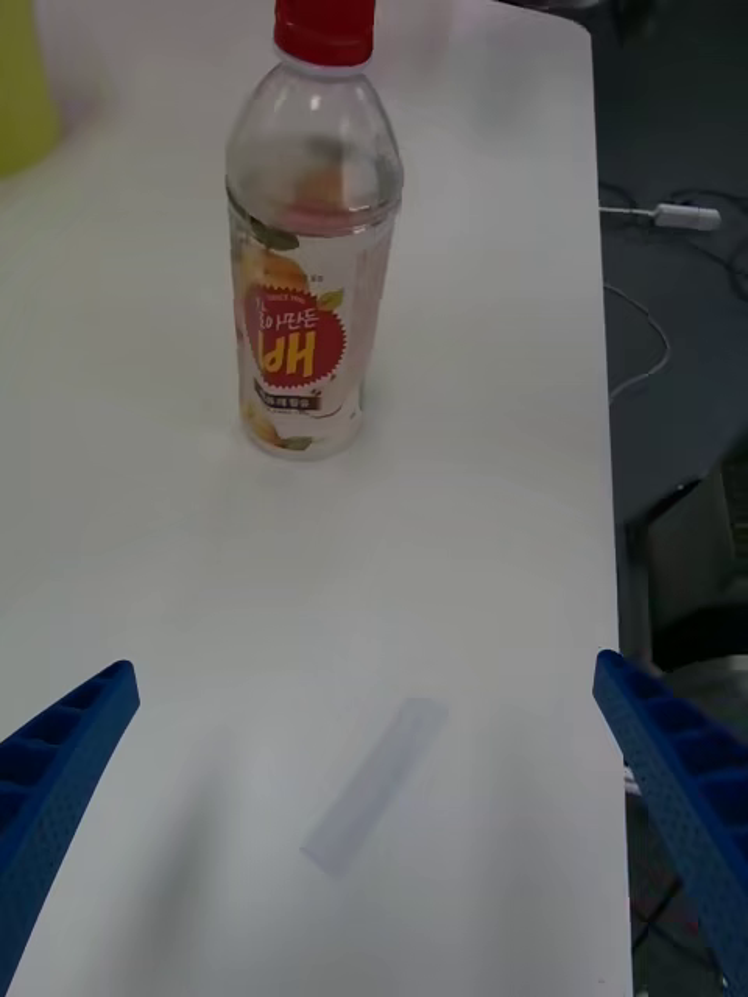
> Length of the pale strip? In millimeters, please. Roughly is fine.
80 mm
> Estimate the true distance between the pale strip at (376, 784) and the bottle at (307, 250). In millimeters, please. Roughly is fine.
214 mm
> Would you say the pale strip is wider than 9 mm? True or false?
True
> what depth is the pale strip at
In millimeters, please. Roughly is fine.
255 mm
